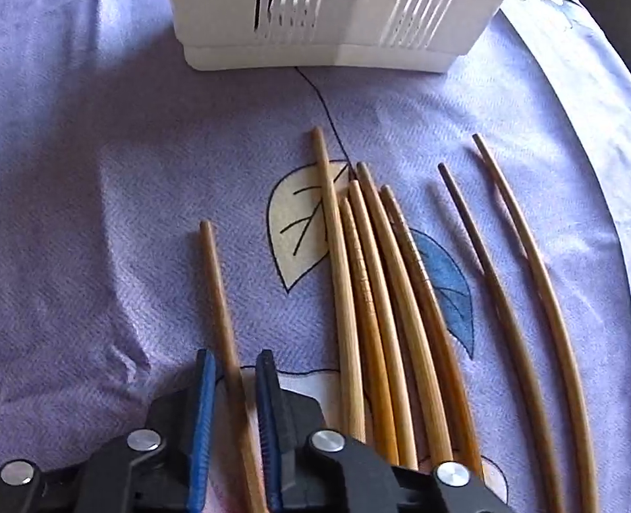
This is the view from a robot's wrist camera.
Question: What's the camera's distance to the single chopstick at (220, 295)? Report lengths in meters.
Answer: 0.130m

